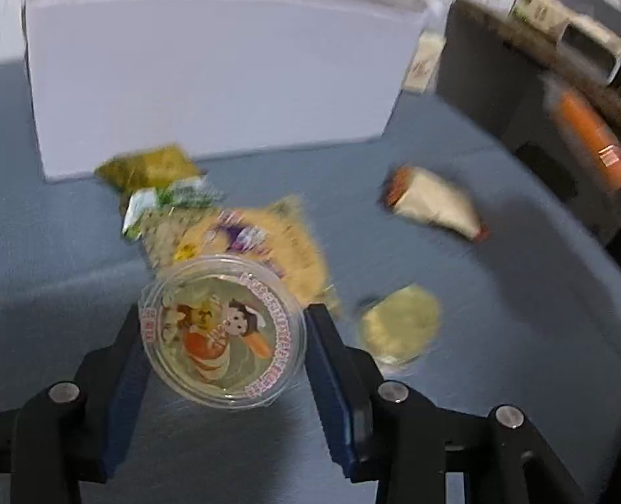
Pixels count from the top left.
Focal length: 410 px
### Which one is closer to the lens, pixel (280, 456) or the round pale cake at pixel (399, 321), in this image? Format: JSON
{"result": "pixel (280, 456)"}

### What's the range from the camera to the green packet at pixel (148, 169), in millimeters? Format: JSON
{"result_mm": 198}

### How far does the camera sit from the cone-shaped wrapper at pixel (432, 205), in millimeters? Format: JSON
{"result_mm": 286}

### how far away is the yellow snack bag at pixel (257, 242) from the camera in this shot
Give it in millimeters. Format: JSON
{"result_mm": 209}

